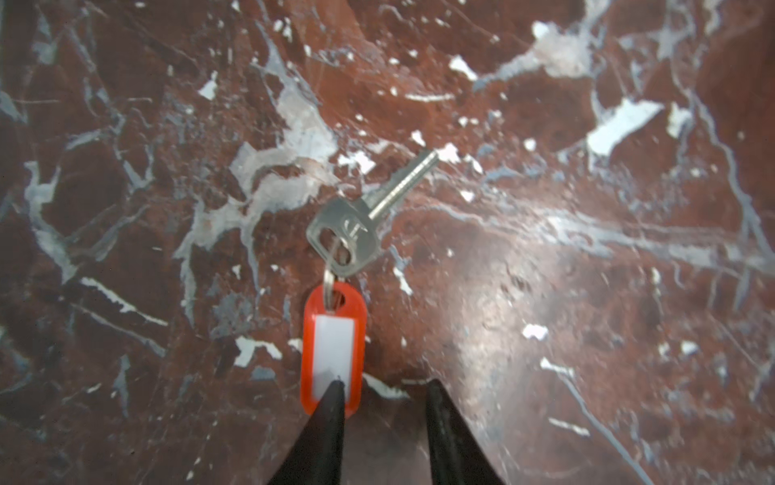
If the photo were rotated 90 degrees clockwise, which would be further left: the red-orange tag at pixel x=335, y=332 or the silver key at pixel x=351, y=219?

The red-orange tag.

Zoomed in at the bottom of this image and scrolling up, which of the red-orange tag at pixel x=335, y=332 or the silver key at pixel x=351, y=219 comes into view first?

The red-orange tag.

